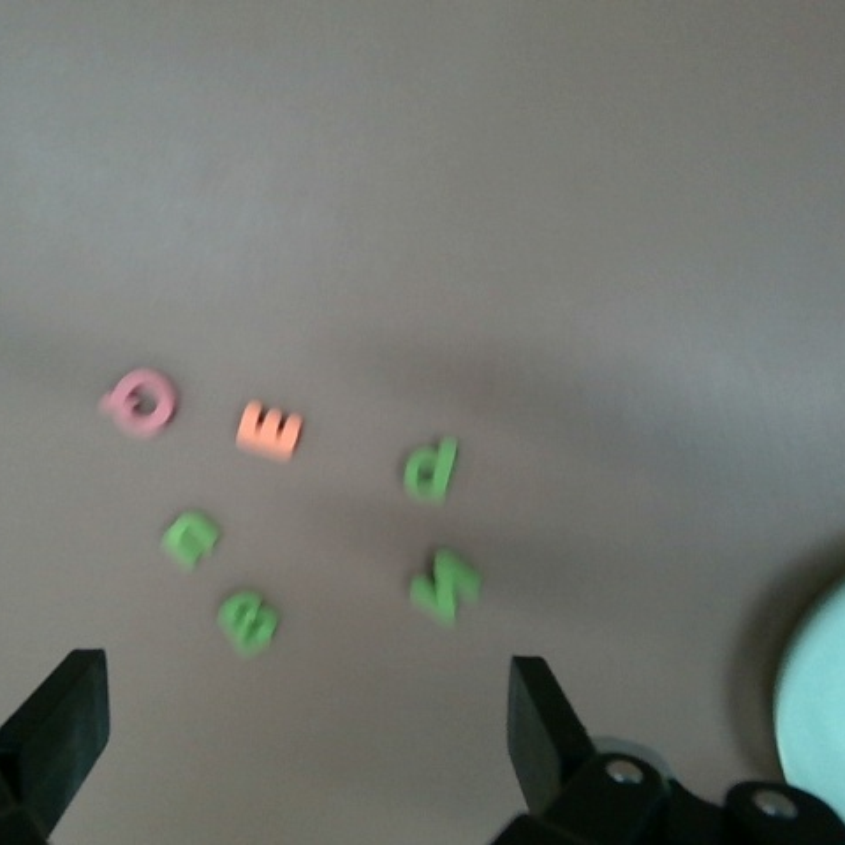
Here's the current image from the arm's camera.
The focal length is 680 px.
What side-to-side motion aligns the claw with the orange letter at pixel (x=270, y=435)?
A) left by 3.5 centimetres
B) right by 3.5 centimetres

A

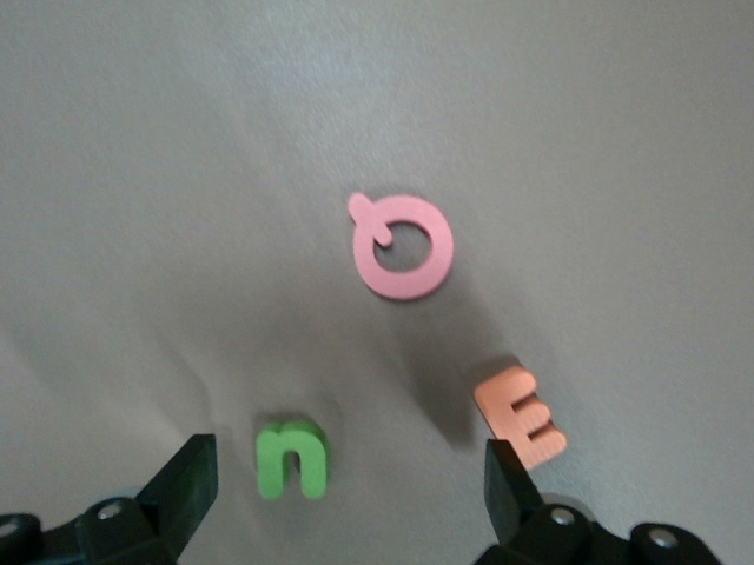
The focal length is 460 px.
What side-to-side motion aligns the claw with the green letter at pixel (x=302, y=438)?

left by 1.6 centimetres

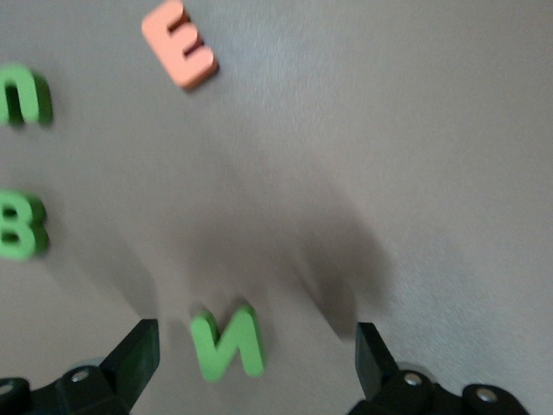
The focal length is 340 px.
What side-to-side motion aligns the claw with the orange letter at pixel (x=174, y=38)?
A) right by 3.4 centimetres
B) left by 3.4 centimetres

B

